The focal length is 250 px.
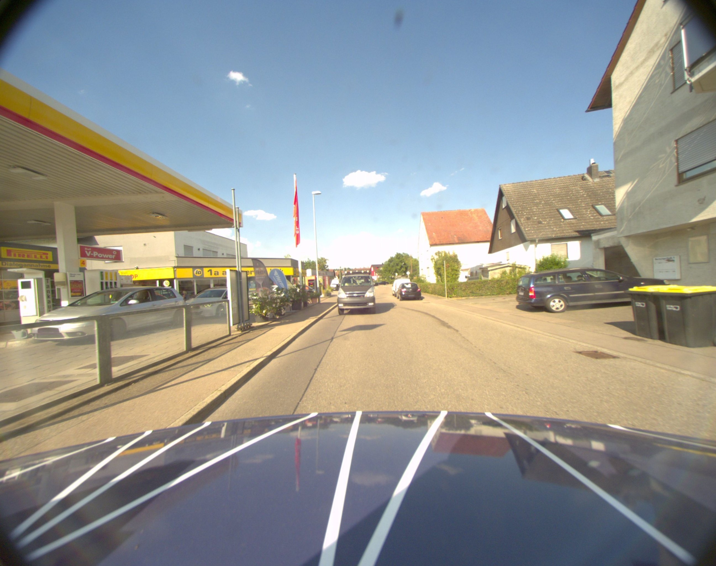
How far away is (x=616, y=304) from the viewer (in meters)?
8.35

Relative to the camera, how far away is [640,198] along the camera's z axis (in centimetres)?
889

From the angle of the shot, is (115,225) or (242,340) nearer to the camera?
(242,340)

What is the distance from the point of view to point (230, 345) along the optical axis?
6.51m

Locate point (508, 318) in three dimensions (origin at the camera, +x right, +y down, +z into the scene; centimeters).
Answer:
(555, 121, 933)

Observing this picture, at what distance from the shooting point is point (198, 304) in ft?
39.4

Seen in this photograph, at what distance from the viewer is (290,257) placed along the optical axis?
84.8 ft

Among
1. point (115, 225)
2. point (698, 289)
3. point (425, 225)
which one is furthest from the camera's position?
point (425, 225)

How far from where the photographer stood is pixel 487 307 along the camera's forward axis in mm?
12869

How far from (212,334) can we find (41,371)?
137 inches

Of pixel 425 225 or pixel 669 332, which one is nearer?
pixel 669 332

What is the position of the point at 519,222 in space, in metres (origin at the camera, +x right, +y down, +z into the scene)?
(13.14, -5.21, 20.62)

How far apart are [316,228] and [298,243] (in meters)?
4.08

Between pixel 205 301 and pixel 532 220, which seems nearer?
pixel 205 301

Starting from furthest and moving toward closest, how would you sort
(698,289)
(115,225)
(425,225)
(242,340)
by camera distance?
(425,225) → (115,225) → (698,289) → (242,340)

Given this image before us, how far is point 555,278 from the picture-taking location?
352 inches

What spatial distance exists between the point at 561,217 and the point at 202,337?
25.3 meters

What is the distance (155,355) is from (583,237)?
25.6 meters

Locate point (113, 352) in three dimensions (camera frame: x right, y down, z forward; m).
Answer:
(-6.44, 1.74, 6.58)

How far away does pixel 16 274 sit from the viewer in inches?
285

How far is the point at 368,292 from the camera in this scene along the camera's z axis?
1249cm

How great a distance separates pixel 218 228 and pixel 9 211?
6.58m

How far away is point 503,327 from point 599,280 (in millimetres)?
4938
